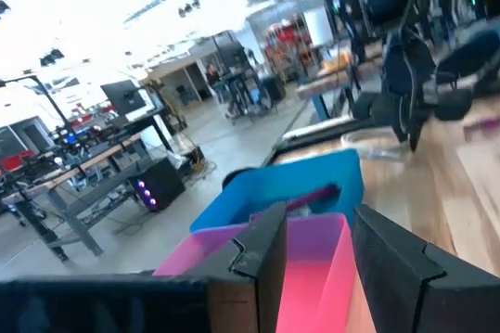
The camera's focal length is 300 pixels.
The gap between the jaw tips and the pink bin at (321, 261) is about 288mm.
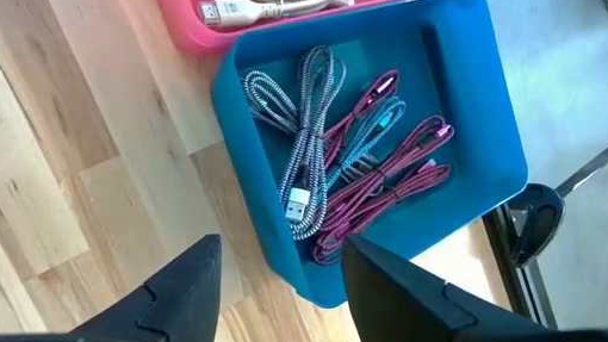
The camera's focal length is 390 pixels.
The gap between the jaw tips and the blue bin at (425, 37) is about 359mm.
